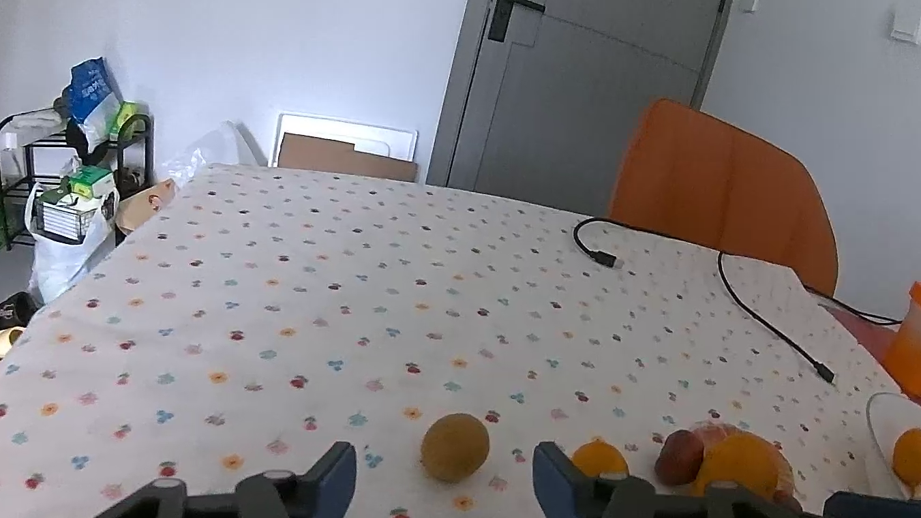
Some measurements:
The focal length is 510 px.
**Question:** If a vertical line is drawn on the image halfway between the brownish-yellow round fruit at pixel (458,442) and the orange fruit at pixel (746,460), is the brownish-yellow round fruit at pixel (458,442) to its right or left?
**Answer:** left

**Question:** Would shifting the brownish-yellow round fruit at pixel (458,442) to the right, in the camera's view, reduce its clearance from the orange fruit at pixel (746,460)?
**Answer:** yes

